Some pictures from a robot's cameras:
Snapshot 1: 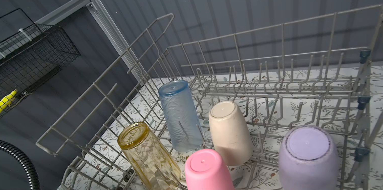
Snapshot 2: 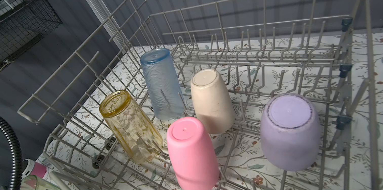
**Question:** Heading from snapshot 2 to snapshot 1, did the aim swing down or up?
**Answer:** up

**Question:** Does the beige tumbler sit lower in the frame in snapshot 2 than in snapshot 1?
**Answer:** no

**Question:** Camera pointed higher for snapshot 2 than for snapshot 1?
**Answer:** no

